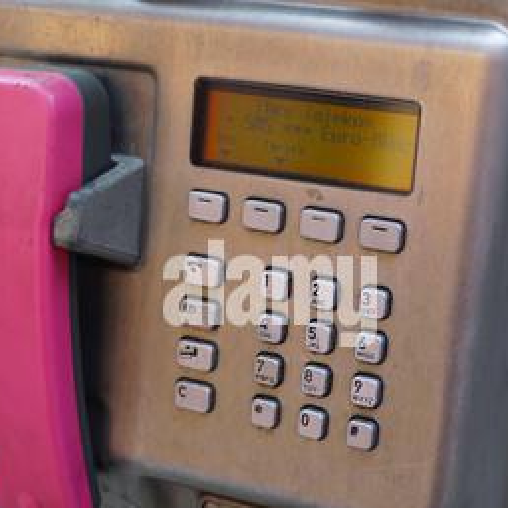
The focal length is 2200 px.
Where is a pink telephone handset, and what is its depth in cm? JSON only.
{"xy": [24, 284], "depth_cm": 100.1}
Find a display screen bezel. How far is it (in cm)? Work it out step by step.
Location: (298, 96)
Endpoints: (193, 116), (417, 141)
Size in the image = √((417 - 193)² + (141 - 116)²) = 225 px
Physical size ≈ 10.2 cm
Distance = focal length · physical size / size in the image = 2200 · 10.2 / 225 = 99.7 cm
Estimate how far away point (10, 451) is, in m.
1.05
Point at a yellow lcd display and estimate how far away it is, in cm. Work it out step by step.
Location: (306, 135)
Endpoints: (195, 120), (415, 149)
Size in the image = √((415 - 195)² + (149 - 120)²) = 222 px
Physical size ≈ 9.9 cm
Distance = focal length · physical size / size in the image = 2200 · 9.9 / 222 = 98.1 cm
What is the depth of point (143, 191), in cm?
101.3
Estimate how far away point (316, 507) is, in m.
1.00
